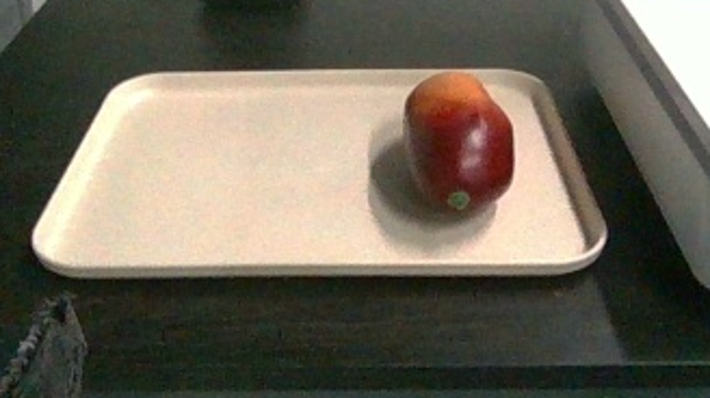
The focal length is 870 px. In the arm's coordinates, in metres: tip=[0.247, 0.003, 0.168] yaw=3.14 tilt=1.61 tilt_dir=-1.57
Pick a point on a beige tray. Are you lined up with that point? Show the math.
Beige tray: at (226, 178)
Going straight down, the gripper lands: below the picture
Error right in the picture ≈ -0.085 m
Error up in the picture ≈ 0.372 m
Picture right, in the arm's axes = (cos(yaw), sin(yaw)) = (cos(3.14), sin(3.14)) = (-1.000, 0.002)
Picture up, in the arm's axes = (-sin(yaw), cos(yaw)) = (-0.002, -1.000)
Move = error right × picture right + error up × picture up = -0.085 × (-1.000, 0.002) + 0.372 × (-0.002, -1.000) = (0.084, -0.372) m
Target = tip + move = (0.247, 0.003) + (0.084, -0.372) = (0.331, -0.369) m
Distance to move = √(0.084² + (-0.372)²) = 0.381 m
Lined up (within 0.02 m)? 0.381 ≥ 0.02, so no
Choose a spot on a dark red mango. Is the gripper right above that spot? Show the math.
Dark red mango: at (457, 141)
Going straight down, the gripper lands: below the picture
Error right in the picture ≈ 0.046 m
Error up in the picture ≈ 0.327 m
Picture right, in the arm's axes = (cos(yaw), sin(yaw)) = (cos(3.14), sin(3.14)) = (-1.000, 0.002)
Picture up, in the arm's axes = (-sin(yaw), cos(yaw)) = (-0.002, -1.000)
Move = error right × picture right + error up × picture up = 0.046 × (-1.000, 0.002) + 0.327 × (-0.002, -1.000) = (-0.047, -0.327) m
Target = tip + move = (0.247, 0.003) + (-0.047, -0.327) = (0.200, -0.324) m
Distance to move = √((-0.047)² + (-0.327)²) = 0.330 m
Lined up (within 0.02 m)? 0.330 ≥ 0.02, so no
